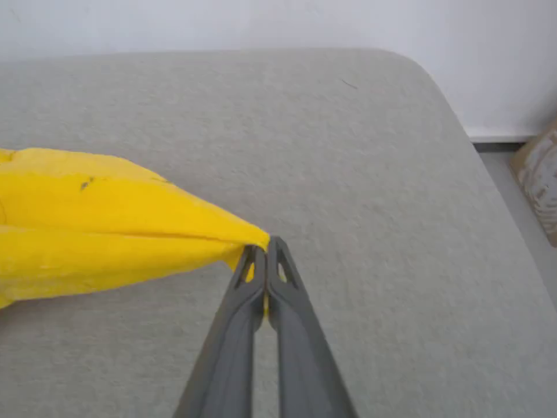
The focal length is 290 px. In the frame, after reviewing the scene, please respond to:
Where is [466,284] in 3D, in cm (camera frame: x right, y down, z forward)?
(15.0, 6.0, 23.1)

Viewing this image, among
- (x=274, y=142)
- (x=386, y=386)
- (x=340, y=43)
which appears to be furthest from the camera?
(x=340, y=43)

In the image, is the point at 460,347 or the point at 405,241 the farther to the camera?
the point at 405,241

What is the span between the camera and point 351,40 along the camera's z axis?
48.2cm

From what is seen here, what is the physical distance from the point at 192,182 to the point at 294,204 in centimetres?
9.2

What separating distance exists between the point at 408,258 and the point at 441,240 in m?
0.039

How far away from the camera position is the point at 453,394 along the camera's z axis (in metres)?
0.192

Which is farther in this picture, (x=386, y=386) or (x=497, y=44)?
(x=497, y=44)

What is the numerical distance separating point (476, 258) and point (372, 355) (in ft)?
0.416

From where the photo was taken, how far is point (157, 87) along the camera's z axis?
0.316 meters

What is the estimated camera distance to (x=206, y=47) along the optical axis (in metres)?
0.465

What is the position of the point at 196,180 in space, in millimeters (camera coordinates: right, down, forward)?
(-72, -25, 252)

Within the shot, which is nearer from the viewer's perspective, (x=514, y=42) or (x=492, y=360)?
(x=492, y=360)

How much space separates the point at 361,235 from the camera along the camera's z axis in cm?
24.3

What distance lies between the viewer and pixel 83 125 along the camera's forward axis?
275 millimetres

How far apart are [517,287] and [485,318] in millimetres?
46

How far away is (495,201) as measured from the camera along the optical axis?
0.277 metres

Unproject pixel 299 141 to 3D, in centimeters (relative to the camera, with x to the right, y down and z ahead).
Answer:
(2.1, -6.7, 28.9)

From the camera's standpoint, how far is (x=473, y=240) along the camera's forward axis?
0.826ft

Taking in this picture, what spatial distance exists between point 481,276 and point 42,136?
41.6 centimetres

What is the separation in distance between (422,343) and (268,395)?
0.113 meters

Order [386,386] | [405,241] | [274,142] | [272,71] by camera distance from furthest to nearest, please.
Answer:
[272,71] → [274,142] → [405,241] → [386,386]

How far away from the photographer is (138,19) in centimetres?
41.4
